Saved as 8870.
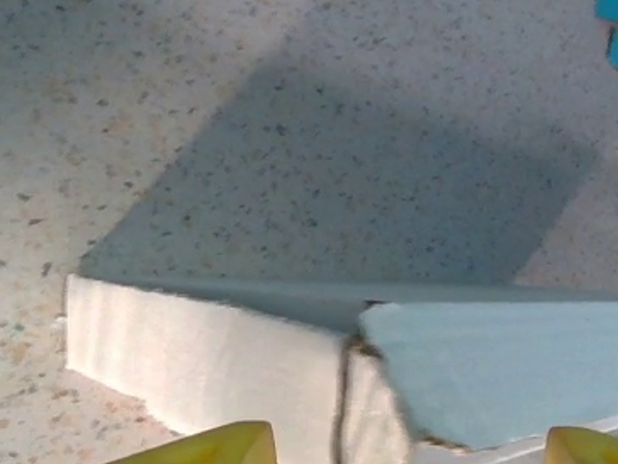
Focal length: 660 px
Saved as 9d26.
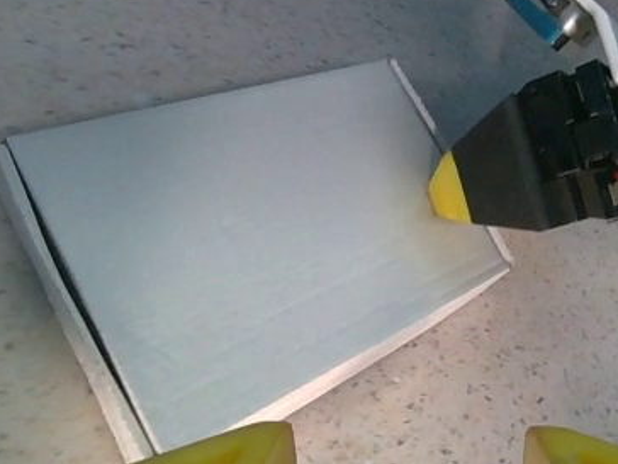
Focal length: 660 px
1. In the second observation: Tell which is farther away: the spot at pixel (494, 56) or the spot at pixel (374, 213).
the spot at pixel (494, 56)
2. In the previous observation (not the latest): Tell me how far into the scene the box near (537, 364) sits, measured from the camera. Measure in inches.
4.9 inches
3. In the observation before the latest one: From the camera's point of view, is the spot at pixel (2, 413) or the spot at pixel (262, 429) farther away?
the spot at pixel (2, 413)
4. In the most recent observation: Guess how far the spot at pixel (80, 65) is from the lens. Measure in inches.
12.4 inches
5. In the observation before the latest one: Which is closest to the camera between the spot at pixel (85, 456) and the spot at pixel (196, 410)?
the spot at pixel (196, 410)
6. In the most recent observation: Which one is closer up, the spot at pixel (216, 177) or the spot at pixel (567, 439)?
the spot at pixel (567, 439)
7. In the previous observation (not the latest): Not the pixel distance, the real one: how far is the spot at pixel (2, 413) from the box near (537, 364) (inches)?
6.0 inches
